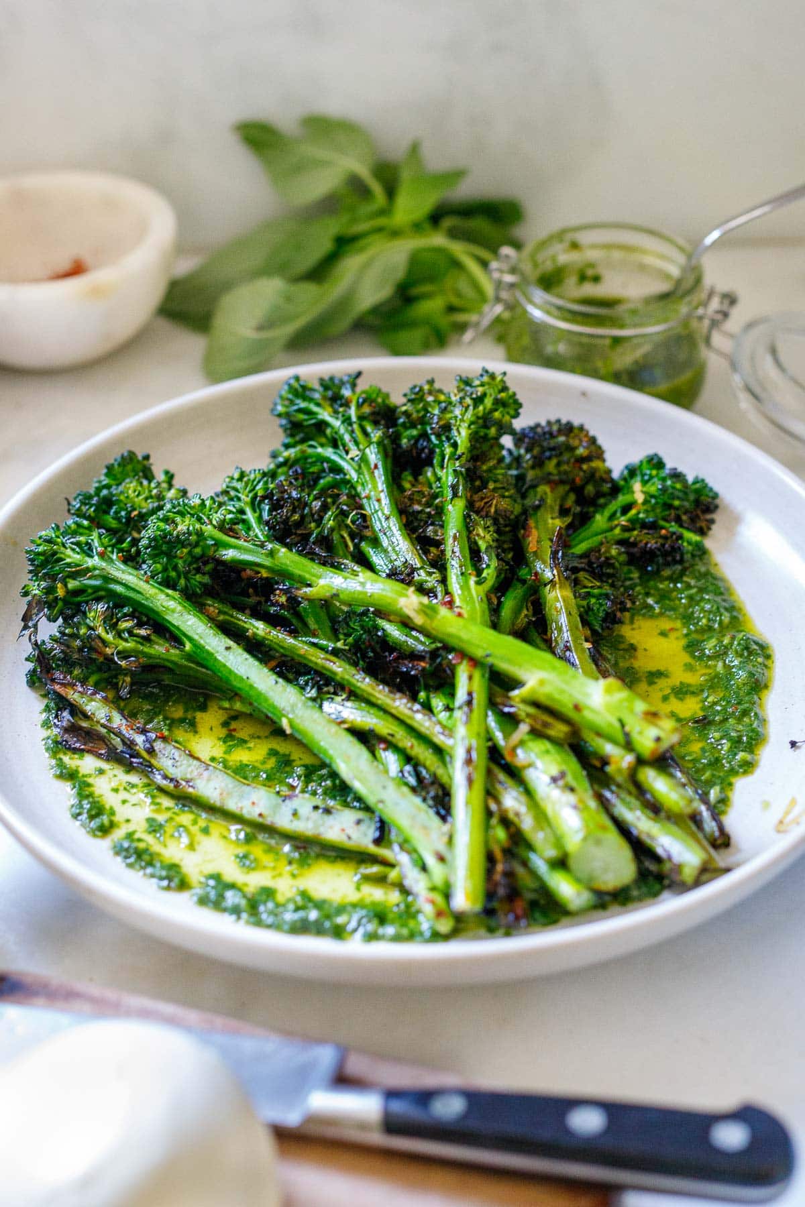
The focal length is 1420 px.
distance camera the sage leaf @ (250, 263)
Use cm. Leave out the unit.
57.9
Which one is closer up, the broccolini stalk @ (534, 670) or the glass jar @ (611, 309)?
broccolini stalk
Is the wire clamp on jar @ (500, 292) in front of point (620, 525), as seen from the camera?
no
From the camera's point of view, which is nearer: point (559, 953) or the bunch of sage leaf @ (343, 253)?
point (559, 953)
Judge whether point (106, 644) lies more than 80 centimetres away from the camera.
no
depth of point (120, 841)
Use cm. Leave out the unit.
38.2
